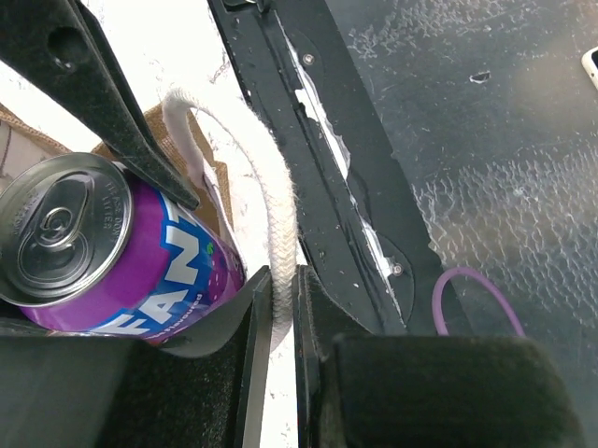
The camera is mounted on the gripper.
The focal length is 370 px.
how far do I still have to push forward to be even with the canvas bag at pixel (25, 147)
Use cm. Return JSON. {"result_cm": 11.0}
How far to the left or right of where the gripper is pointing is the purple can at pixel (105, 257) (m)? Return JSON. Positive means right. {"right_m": -0.055}
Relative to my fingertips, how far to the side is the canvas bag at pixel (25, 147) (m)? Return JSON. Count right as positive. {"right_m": -0.170}
